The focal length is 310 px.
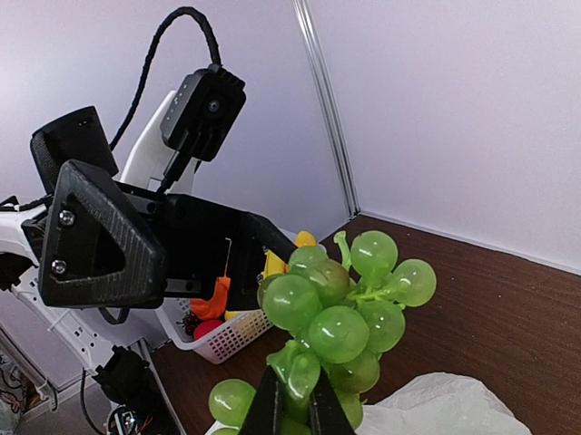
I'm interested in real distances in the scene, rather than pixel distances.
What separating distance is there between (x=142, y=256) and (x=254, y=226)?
11.1 centimetres

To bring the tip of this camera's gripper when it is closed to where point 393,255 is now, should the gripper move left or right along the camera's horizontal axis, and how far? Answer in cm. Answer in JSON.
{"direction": "right", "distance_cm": 3.6}

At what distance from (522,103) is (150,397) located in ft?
2.841

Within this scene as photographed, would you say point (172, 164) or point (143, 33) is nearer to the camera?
point (172, 164)

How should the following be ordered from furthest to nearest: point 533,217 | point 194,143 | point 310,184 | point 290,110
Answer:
point 310,184
point 290,110
point 533,217
point 194,143

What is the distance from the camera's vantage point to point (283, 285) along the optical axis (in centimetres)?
9.7

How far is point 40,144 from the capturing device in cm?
16.7

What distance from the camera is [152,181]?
171mm

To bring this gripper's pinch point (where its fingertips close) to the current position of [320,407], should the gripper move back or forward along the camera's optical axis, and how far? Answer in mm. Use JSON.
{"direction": "back", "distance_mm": 26}

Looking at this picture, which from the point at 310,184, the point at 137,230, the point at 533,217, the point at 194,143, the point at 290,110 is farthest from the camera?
the point at 310,184

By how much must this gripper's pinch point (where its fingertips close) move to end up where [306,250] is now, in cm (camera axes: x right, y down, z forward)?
(0.3, -4.1, 2.6)

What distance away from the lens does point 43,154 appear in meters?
0.170

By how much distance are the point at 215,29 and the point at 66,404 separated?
942mm

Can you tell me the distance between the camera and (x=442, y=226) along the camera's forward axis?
0.725 m

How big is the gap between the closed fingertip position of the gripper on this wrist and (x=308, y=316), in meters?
0.023

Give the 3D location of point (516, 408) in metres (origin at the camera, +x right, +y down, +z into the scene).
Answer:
(0.310, 0.270, 0.294)

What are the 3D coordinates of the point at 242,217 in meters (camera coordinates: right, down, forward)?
(-0.034, 0.001, 0.199)

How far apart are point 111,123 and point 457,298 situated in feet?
2.534

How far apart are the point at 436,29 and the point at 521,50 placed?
0.598ft

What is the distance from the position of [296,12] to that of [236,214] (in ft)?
2.555

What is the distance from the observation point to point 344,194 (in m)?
0.957

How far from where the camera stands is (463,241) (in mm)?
664

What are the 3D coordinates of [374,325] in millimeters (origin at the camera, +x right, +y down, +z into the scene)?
(27, 38, 99)

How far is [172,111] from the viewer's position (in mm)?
156

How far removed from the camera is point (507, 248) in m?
0.583

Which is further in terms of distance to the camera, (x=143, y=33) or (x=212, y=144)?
(x=143, y=33)

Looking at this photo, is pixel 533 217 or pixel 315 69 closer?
pixel 533 217
